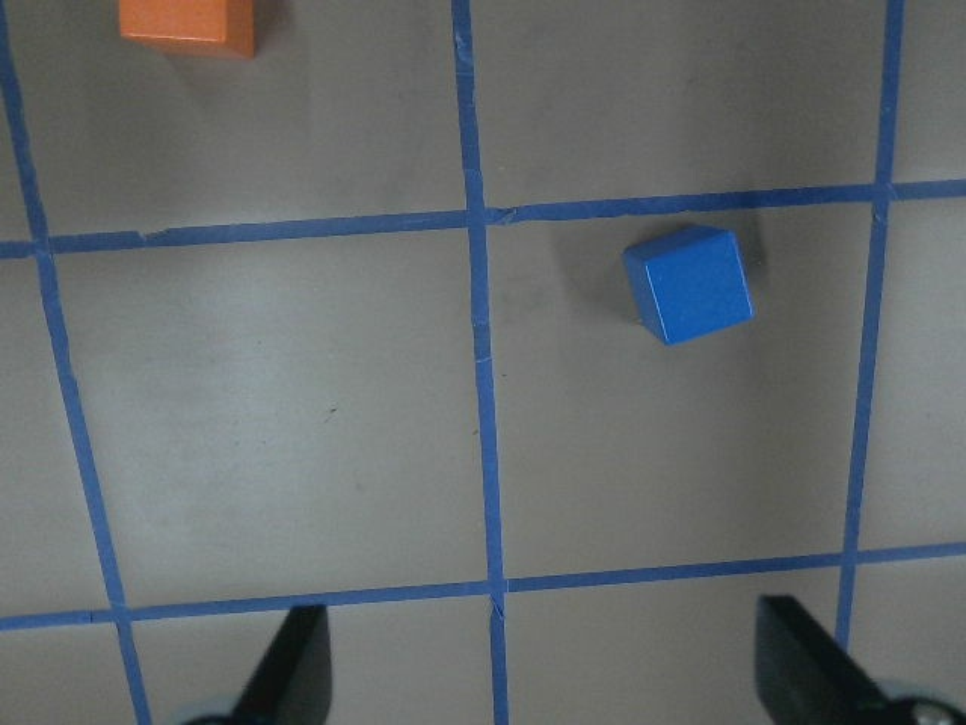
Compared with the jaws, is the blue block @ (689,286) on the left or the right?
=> Hmm, right.
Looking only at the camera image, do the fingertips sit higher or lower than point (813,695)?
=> The fingertips are higher in the camera image.
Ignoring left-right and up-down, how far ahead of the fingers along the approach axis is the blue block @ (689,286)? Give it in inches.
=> Roughly 8.4 inches.
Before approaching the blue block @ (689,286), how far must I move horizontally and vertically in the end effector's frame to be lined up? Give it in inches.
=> Move 3.6 inches right and 2.9 inches up.
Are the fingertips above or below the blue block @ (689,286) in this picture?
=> In the picture, the fingertips are below the blue block @ (689,286).
